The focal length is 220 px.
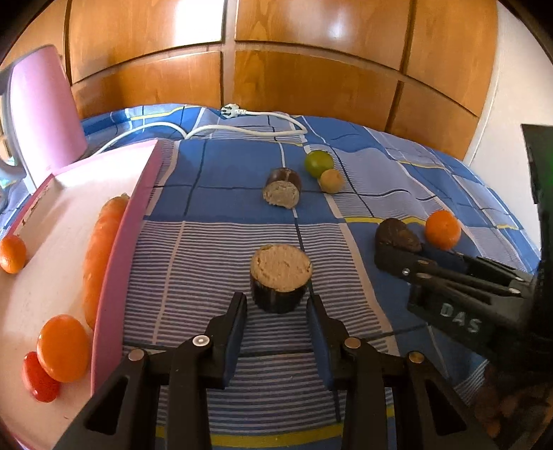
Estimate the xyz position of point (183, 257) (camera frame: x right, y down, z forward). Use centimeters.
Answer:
(-6.3, 2.1, 13.6)

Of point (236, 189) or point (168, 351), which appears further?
point (236, 189)

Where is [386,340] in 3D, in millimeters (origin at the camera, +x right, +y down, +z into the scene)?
(65, 67, 104)

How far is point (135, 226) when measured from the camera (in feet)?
0.445

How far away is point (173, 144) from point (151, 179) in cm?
7.5

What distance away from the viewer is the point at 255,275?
107mm

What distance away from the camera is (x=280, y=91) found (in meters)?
0.379

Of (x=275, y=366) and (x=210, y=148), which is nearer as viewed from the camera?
(x=275, y=366)

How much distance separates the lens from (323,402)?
0.077m

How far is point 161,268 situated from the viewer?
0.127m

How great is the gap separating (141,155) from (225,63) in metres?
0.267

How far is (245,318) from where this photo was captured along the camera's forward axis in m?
0.105

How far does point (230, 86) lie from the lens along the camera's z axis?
0.362 metres

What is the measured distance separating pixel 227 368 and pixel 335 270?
10.0 centimetres

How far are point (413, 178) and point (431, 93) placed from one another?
345 mm

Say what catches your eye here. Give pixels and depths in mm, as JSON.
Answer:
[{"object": "pink tray", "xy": [125, 237], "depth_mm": 114}, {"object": "carrot", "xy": [100, 251], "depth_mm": 100}, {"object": "green fruit", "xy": [318, 163], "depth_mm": 222}, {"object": "small tan fruit", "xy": [331, 180], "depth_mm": 207}]

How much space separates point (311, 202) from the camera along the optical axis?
0.660ft
